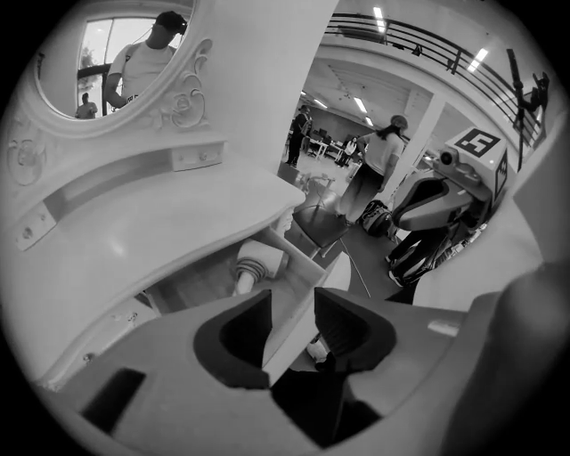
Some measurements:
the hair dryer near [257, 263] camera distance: 30.1 centimeters
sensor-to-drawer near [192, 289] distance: 26.0 centimeters
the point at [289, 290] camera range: 33.7 centimeters
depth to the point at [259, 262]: 30.4 centimeters
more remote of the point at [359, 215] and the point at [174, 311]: the point at [359, 215]
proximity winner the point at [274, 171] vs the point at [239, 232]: the point at [239, 232]
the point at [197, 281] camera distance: 27.7 centimeters
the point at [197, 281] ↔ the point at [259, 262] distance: 16.4 centimeters
